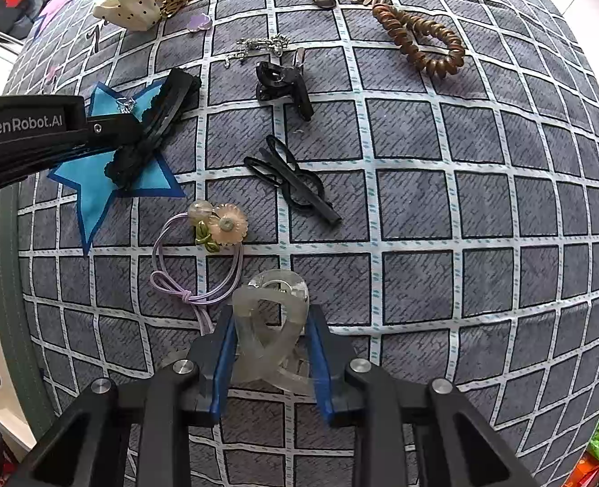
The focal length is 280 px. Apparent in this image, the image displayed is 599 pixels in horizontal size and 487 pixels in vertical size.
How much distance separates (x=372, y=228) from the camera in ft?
0.421

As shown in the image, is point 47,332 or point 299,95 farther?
point 47,332

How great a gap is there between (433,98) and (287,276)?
125 mm

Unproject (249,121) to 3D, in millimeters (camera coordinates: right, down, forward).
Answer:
(-25, -65, 135)

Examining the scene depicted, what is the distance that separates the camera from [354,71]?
13.1 centimetres

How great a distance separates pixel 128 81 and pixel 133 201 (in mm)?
96

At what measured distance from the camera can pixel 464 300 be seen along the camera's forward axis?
0.122m

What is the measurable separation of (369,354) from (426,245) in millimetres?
59

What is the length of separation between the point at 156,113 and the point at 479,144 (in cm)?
18.6

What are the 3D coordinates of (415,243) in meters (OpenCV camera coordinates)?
(0.056, 0.000, 0.126)

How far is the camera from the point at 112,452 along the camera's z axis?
0.044m

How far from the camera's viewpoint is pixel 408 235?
126 mm

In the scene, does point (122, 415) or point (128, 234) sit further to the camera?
point (128, 234)

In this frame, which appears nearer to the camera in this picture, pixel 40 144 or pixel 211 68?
pixel 40 144

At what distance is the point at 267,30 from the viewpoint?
5.40 inches

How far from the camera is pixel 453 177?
0.124 metres

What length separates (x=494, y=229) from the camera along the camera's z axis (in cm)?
12.1
